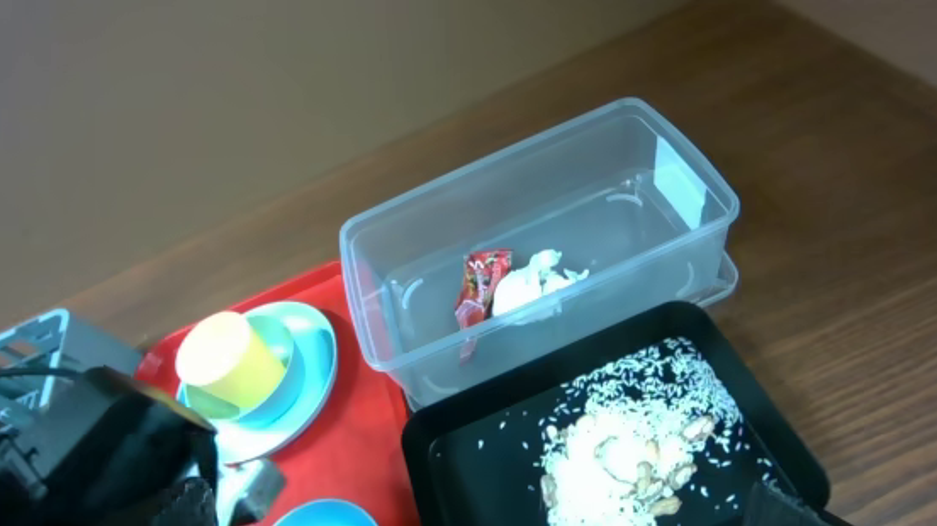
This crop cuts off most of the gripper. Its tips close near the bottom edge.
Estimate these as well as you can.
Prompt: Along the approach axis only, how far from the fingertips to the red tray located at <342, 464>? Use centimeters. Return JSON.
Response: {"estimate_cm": 31.5}

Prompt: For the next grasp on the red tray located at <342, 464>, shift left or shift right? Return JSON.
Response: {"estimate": "left"}

